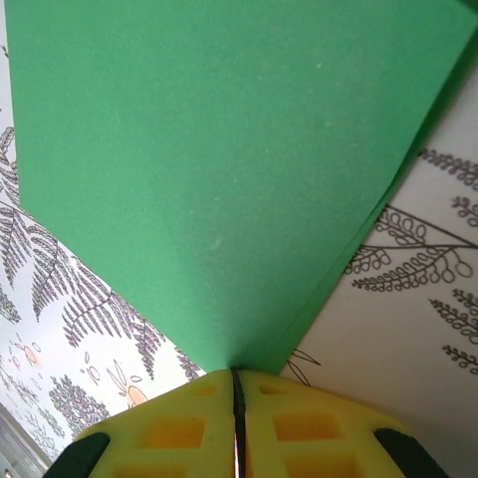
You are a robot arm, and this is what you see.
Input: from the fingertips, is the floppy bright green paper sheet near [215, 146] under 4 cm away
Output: no
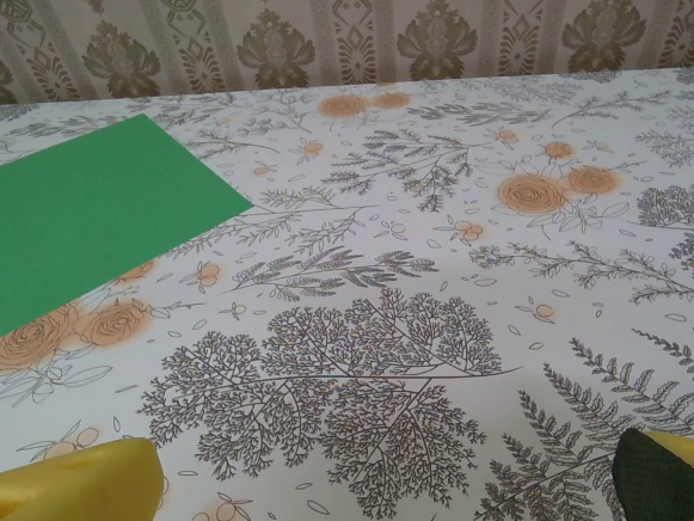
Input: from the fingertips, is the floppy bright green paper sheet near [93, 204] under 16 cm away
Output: no
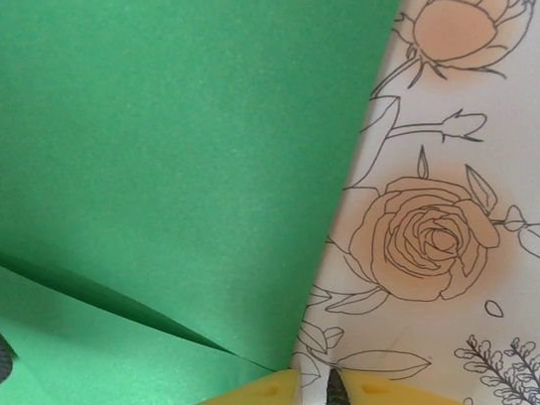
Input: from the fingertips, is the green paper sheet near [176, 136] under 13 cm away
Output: yes
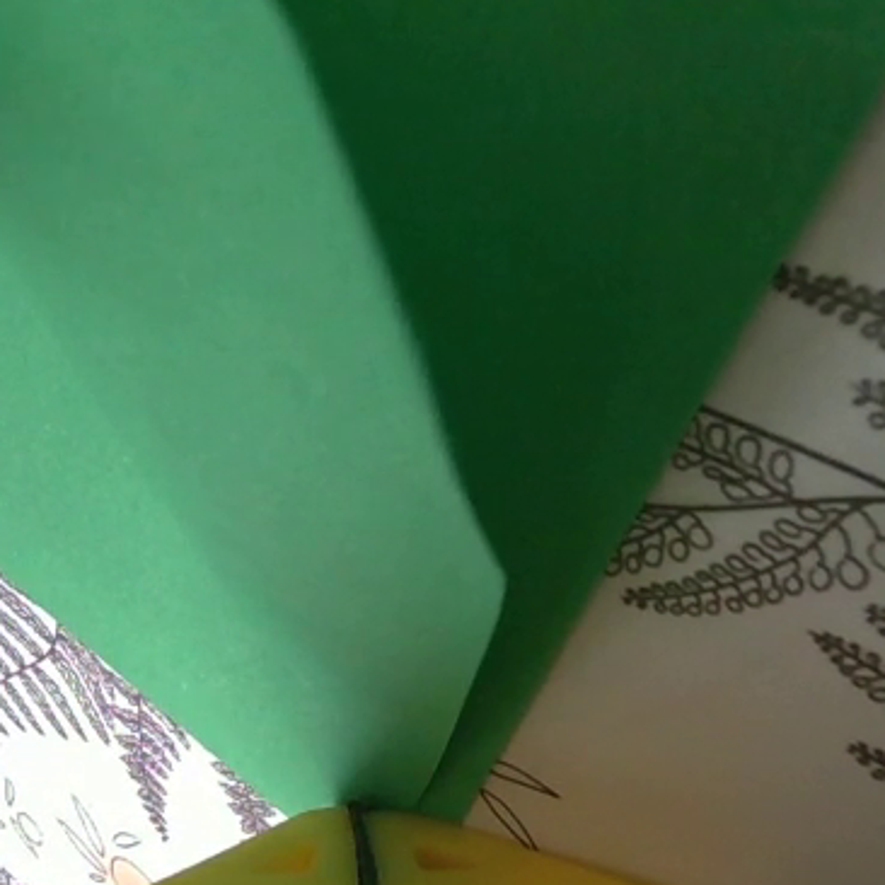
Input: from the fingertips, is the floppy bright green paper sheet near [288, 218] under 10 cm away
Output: yes
